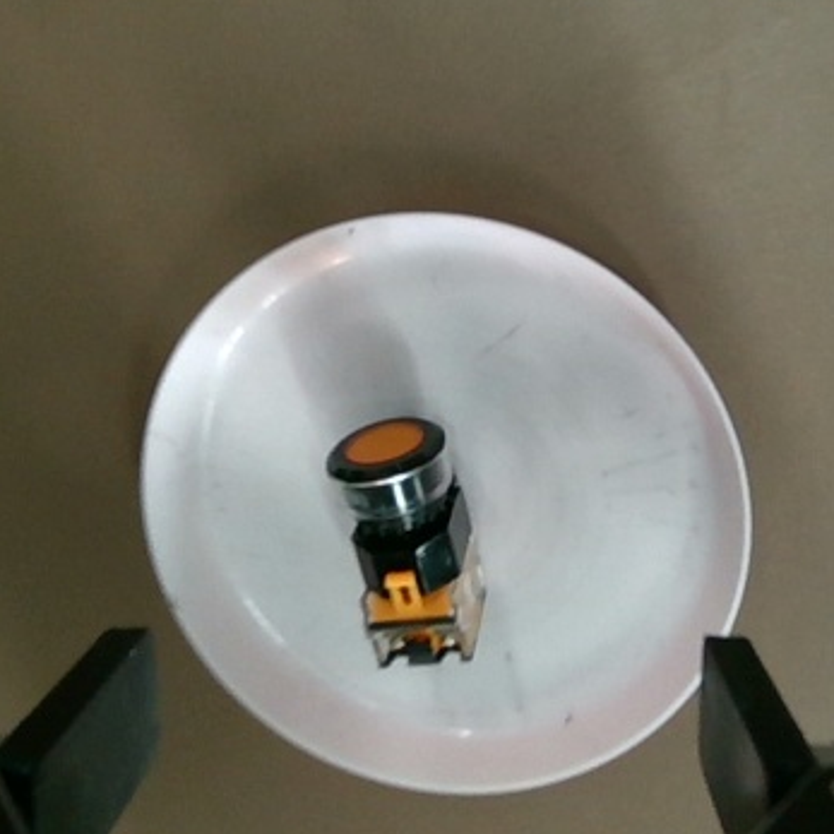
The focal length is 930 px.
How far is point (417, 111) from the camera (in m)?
0.272
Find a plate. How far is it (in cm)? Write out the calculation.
Location: (597, 457)
Edge pixels: (143, 503), (748, 503)
Apparent span = 748 − 143 = 605 px
True span ≈ 18.6 cm
Depth = focal length × true span ÷ apparent span = 930 × 18.6 ÷ 605 = 28.6 cm
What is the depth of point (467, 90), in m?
0.269
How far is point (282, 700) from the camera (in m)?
0.305
